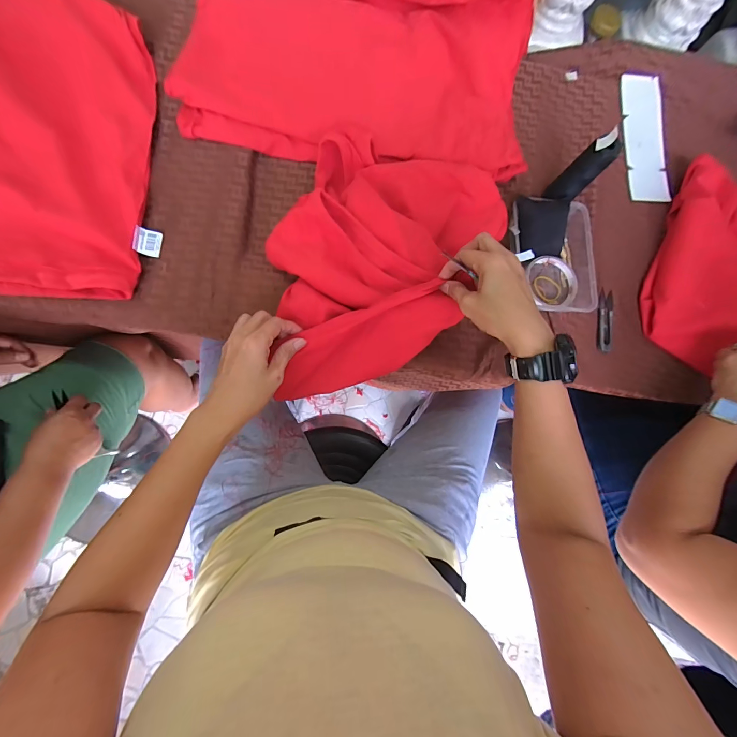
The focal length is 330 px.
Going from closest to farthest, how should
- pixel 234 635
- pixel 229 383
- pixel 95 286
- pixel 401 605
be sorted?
pixel 234 635, pixel 401 605, pixel 229 383, pixel 95 286

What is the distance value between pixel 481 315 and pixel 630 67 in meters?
0.626

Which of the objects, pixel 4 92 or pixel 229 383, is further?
pixel 4 92

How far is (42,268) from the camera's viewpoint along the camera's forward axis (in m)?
0.406

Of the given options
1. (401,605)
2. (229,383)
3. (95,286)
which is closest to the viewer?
(401,605)

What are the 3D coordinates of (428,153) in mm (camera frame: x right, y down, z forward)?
(91, -324, 496)

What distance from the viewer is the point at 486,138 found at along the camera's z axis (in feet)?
1.617

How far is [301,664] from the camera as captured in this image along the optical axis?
8.55 inches

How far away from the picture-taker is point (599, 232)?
548 millimetres

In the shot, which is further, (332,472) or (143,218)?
(332,472)

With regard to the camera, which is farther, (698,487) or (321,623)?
(698,487)

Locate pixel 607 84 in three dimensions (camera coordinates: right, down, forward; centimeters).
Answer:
(41.8, -49.7, 57.6)

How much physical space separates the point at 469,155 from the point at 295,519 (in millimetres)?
574

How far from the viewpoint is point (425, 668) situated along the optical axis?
0.724 ft

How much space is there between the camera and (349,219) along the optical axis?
41.6 cm

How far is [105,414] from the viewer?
0.569m

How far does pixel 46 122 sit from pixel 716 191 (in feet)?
3.187

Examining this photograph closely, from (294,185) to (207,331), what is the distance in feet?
0.827

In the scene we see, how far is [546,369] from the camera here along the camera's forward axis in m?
0.319

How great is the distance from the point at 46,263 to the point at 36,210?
69mm

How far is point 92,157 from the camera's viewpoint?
42.8 centimetres

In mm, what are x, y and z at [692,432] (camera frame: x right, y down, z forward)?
(434, 85, 440)

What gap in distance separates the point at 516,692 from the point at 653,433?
20.20 inches
